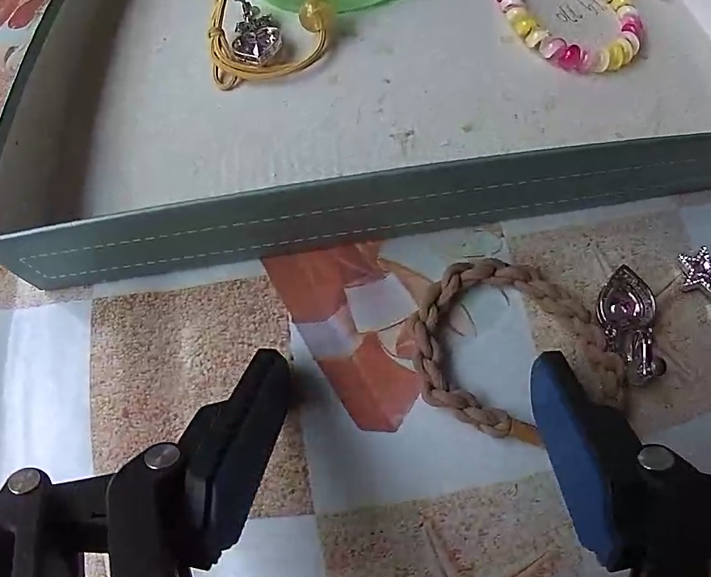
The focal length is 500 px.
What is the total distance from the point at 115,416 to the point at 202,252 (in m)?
0.055

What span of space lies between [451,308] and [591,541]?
0.248 feet

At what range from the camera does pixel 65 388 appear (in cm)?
13.2

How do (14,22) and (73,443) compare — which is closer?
(73,443)

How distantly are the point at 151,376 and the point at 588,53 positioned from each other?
17.9cm

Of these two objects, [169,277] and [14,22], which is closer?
[169,277]

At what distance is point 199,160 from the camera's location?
15.4 centimetres

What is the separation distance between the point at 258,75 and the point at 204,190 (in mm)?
45

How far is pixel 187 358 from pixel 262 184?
0.057 meters

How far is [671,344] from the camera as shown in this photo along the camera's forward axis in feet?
0.407

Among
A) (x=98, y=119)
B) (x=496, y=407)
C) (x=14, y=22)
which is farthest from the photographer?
(x=14, y=22)

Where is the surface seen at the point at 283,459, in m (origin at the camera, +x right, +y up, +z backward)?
(-0.019, -0.044, -0.123)

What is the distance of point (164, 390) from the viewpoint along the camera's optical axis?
0.431 ft

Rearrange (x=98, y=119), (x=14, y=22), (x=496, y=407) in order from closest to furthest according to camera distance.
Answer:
(x=496, y=407)
(x=98, y=119)
(x=14, y=22)

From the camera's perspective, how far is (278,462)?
12.3cm

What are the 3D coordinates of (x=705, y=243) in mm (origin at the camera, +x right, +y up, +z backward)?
(114, 12, -134)

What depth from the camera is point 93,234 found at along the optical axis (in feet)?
0.374

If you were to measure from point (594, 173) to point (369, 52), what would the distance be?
0.093 meters

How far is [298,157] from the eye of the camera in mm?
151

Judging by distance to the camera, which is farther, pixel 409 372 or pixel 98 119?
pixel 98 119

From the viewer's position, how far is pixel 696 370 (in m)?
0.120

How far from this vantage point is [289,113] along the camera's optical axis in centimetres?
15.7

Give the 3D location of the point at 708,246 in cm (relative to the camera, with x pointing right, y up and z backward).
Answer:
(11.5, 1.1, -13.3)
